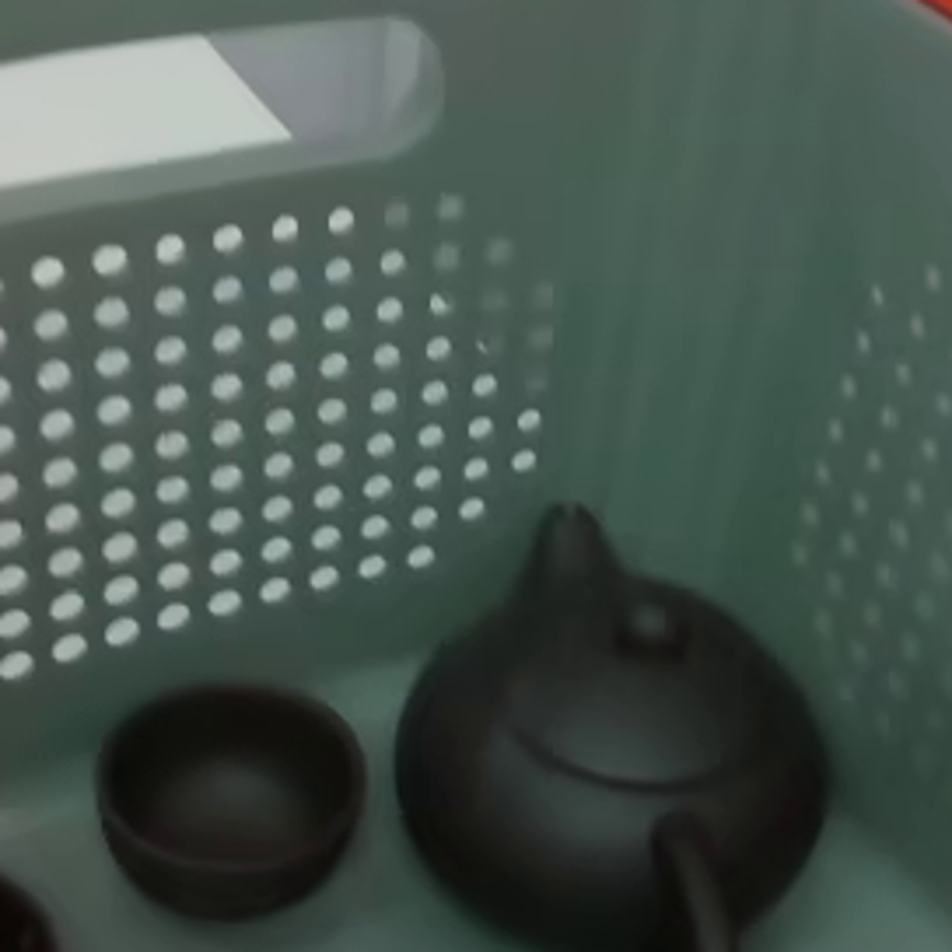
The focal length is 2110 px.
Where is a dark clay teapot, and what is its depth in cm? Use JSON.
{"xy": [610, 761], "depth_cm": 38.8}
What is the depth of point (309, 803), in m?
0.41
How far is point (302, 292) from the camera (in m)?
0.37
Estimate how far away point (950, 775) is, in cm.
41.6
